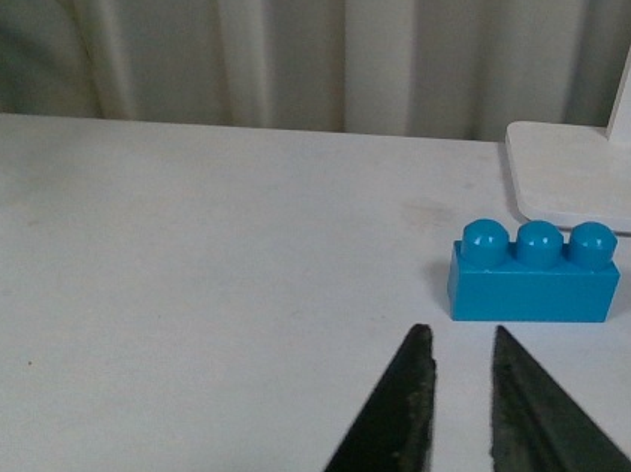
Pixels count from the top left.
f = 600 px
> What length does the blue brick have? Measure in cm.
Approximately 10.0 cm.
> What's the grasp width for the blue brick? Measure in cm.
I'd estimate 6.3 cm.
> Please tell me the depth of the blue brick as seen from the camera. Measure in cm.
About 35.0 cm from the camera.
